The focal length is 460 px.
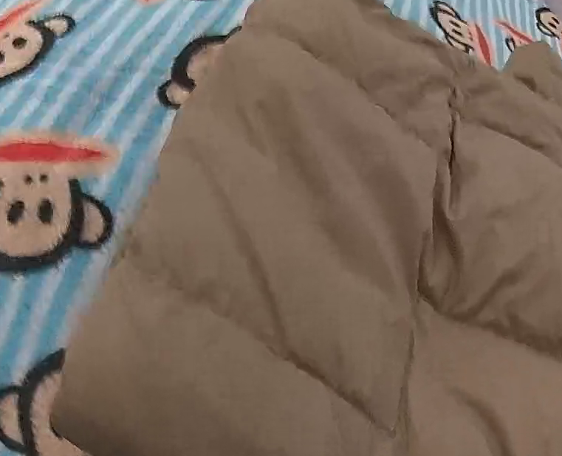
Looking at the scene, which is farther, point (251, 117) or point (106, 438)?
point (251, 117)

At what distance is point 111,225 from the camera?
192mm

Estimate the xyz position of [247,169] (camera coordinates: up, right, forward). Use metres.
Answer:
(0.019, -0.010, 0.142)

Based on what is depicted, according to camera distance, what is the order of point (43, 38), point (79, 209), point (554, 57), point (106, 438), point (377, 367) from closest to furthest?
point (106, 438)
point (377, 367)
point (79, 209)
point (43, 38)
point (554, 57)

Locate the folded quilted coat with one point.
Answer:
(439, 303)

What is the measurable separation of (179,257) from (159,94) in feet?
0.451

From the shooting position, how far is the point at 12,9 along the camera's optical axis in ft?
0.779

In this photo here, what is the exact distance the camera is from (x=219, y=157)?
14.1 centimetres

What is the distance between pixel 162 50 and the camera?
0.244 m

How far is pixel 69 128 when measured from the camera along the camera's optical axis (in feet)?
0.684

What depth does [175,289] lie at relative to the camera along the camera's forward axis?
0.399ft

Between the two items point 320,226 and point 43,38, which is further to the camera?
point 43,38

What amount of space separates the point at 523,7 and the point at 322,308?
1.702ft

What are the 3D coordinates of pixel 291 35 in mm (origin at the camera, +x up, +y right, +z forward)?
(79, 5, 174)

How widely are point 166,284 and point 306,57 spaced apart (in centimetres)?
10.2

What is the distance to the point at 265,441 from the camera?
0.112m

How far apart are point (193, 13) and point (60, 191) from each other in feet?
0.477

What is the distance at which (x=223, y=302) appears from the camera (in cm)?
12.5
